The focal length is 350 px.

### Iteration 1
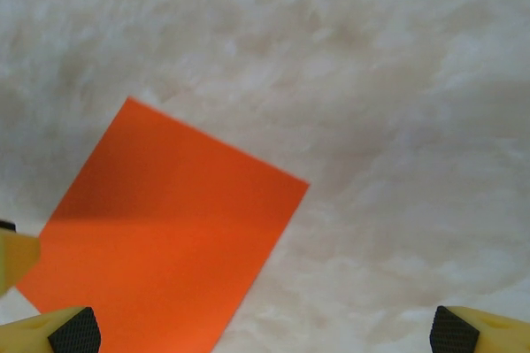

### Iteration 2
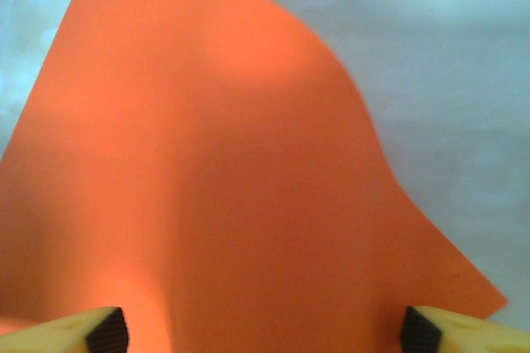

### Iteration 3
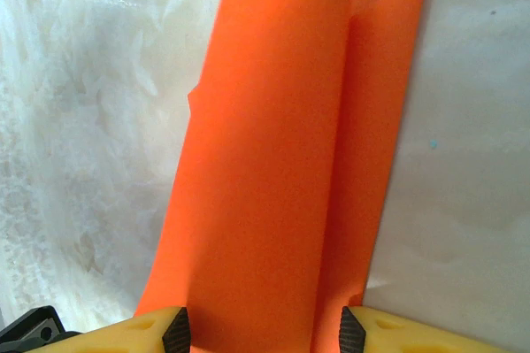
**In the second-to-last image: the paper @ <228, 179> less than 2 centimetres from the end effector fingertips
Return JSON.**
{"result": false}

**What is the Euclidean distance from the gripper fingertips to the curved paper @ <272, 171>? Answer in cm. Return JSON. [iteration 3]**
{"result_cm": 4.2}

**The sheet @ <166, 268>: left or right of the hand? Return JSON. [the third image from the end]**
{"result": "left"}

